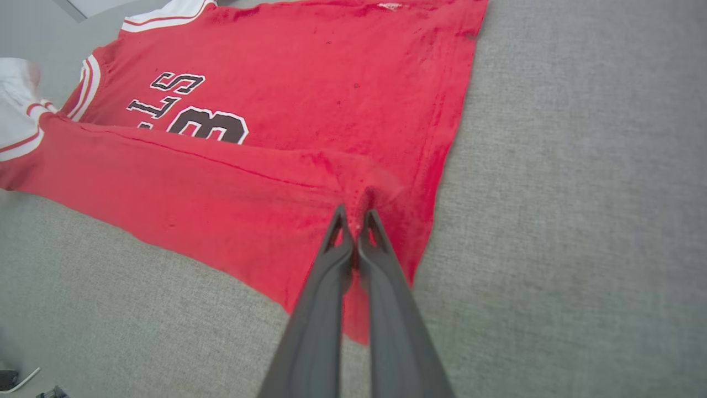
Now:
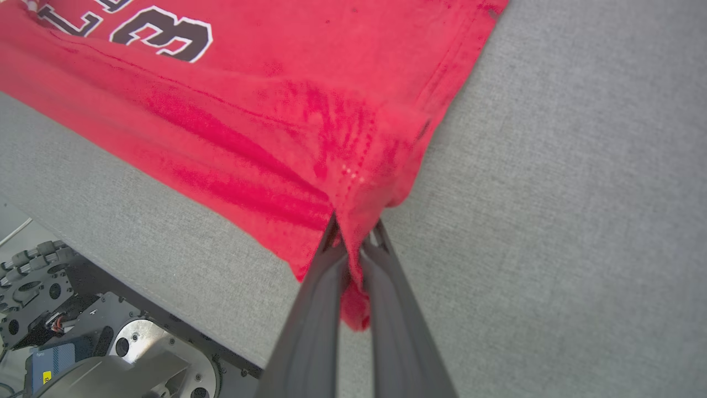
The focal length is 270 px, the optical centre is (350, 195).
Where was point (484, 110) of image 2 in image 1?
[493, 204]
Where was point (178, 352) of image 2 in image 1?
out of view
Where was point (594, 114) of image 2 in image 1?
[623, 185]
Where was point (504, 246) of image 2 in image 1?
[566, 373]
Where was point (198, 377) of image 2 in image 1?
out of view
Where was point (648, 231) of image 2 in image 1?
out of view
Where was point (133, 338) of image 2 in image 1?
out of view
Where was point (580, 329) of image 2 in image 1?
out of view
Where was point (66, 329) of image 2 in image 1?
out of view
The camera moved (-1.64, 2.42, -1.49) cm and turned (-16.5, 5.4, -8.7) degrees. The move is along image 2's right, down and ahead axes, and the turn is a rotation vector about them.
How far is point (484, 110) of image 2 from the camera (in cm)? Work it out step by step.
Same point in image 1: (493, 204)
Lens distortion: small
Corrected for the turn = (493, 204) rotated by (16.5, -5.4, 8.7) degrees = (467, 146)
Disparity in y = 146 − 110 = 36 px
Pixels from centre = 146 − 195 = -49 px
Depth = (focal length × move down − pixels from centre × move ahead) / disparity = (270 × 2.42 − (-49) × (-1.49)) / 36 = (653.4 − 73.01) / 36 = 580.39 / 36 = 16.1 cm
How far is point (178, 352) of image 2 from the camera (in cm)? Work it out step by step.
Same point in image 1: out of view, so can't triangulate
Depth ≈ 38.1 cm
